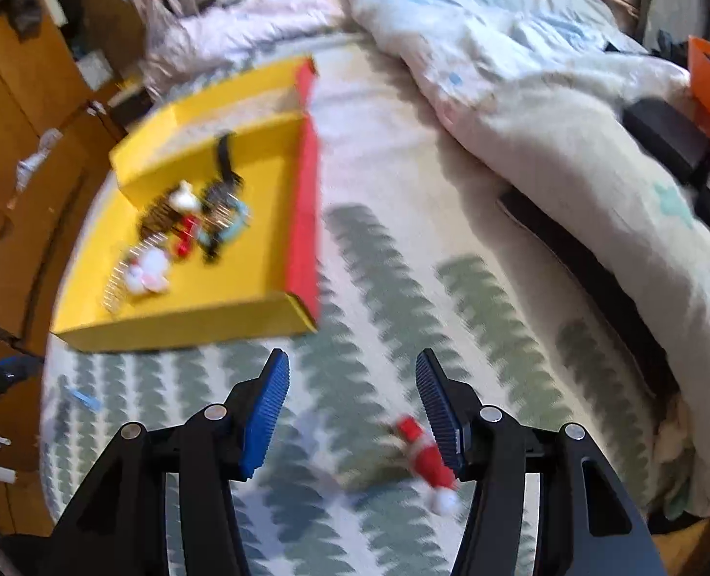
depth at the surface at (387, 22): 474 millimetres.
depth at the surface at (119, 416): 229 millimetres.
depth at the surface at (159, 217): 318 millimetres.
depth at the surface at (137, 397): 237 millimetres.
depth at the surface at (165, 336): 223 millimetres.
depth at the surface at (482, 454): 62 millimetres.
